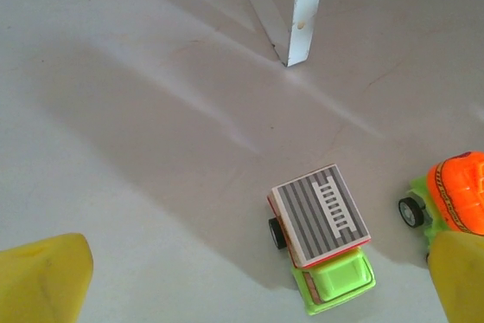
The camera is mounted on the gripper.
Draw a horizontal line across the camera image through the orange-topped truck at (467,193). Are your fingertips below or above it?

below

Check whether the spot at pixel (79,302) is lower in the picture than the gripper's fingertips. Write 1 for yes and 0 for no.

1

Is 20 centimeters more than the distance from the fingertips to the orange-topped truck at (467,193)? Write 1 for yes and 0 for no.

1

